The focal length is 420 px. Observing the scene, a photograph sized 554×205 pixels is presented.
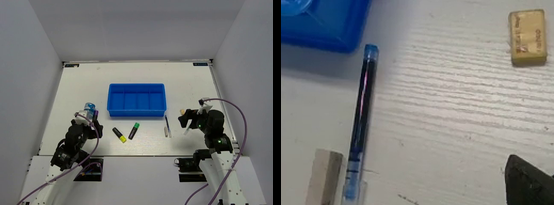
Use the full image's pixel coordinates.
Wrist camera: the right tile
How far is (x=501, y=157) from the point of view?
10.70 inches

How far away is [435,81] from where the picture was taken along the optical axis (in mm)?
293

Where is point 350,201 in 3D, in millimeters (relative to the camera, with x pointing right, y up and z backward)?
(-46, -68, -285)

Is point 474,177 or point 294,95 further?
point 294,95

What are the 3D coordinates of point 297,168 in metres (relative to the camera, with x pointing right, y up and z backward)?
(-0.089, -0.048, -0.304)

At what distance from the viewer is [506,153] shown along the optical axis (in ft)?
0.89

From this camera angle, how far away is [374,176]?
289 mm

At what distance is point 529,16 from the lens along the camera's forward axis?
0.907ft

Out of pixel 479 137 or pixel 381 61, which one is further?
pixel 381 61

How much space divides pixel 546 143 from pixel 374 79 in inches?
4.98

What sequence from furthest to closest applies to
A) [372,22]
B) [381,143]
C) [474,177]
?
1. [372,22]
2. [381,143]
3. [474,177]

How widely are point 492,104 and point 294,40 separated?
156 mm

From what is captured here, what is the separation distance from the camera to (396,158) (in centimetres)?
28.8

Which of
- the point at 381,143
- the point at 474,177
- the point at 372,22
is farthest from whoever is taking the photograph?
the point at 372,22

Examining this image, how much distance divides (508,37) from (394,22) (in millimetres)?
84

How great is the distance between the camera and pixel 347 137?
300 mm

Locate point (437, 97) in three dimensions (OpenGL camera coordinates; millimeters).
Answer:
(13, 3, -291)

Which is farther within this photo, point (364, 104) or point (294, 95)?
point (294, 95)

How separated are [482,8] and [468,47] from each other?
0.03 meters

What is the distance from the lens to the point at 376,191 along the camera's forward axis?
11.28 inches

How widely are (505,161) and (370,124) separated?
0.10 m

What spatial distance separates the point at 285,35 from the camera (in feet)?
1.02
